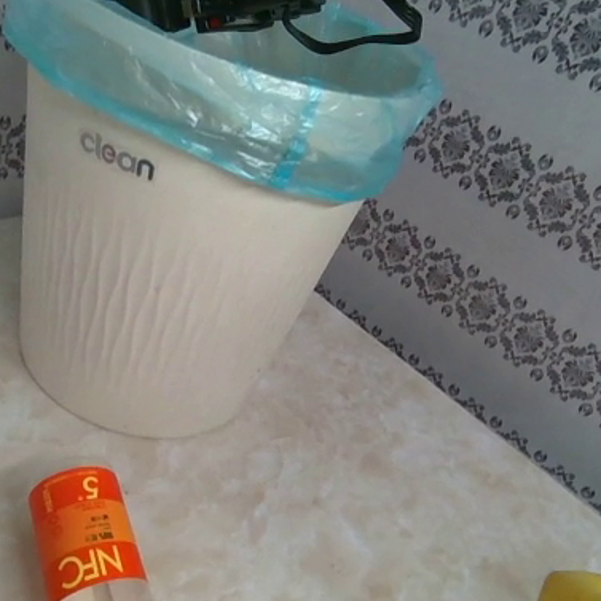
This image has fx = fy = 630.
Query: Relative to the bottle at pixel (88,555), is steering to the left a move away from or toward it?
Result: toward
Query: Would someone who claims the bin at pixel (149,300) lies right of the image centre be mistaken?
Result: yes
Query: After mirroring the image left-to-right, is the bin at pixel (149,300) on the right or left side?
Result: right
